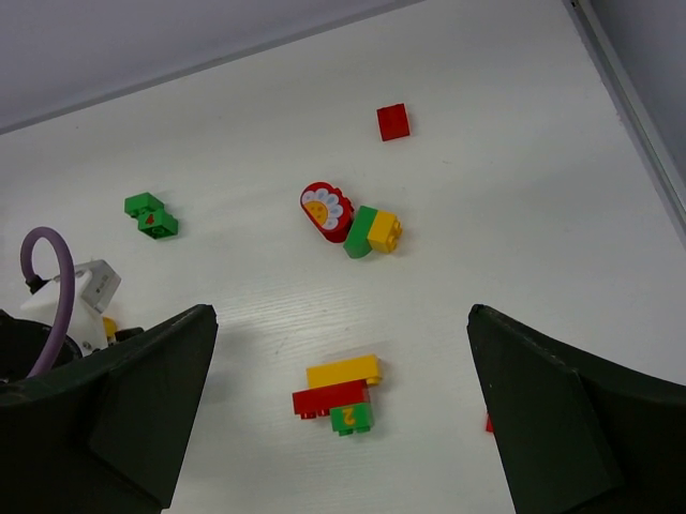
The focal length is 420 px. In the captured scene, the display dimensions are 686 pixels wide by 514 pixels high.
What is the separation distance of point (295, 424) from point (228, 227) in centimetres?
22.9

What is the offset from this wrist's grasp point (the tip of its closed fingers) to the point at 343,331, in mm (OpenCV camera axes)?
(4, 54, 264)

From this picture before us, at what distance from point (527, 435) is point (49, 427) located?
9.9cm

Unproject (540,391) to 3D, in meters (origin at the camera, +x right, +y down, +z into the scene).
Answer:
(0.045, 0.030, 0.094)

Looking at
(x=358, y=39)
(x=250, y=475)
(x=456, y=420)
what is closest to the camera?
(x=456, y=420)

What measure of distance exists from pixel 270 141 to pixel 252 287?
184mm

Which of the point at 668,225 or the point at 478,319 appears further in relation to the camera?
the point at 668,225

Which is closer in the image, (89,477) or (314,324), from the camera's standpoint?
(89,477)

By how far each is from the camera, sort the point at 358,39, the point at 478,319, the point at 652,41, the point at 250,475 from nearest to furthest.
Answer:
the point at 478,319, the point at 250,475, the point at 652,41, the point at 358,39

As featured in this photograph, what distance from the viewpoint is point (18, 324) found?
0.771 ft

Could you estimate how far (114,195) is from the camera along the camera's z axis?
1.792 ft

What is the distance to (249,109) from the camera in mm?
541

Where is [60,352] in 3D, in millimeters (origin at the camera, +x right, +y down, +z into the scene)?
(-160, 56, 240)

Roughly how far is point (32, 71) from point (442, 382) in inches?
26.78

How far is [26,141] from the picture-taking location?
62.4cm

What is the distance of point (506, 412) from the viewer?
114mm

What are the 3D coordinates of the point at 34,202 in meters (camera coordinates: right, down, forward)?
(-0.420, -0.072, 0.576)

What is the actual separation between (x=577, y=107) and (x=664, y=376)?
0.27 meters

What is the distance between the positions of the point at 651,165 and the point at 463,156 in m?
0.18

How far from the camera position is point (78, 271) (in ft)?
1.05

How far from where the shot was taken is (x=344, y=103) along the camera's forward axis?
508 mm

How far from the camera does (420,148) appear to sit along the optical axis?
463mm

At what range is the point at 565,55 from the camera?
0.46 meters

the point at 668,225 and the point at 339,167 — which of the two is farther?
the point at 339,167

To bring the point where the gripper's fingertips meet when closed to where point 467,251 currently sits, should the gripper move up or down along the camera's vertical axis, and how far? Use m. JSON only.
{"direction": "up", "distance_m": 0.025}

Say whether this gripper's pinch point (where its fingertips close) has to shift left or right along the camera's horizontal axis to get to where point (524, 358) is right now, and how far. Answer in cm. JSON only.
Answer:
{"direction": "right", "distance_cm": 4.5}

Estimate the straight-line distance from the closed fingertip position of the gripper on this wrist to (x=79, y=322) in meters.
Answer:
0.23
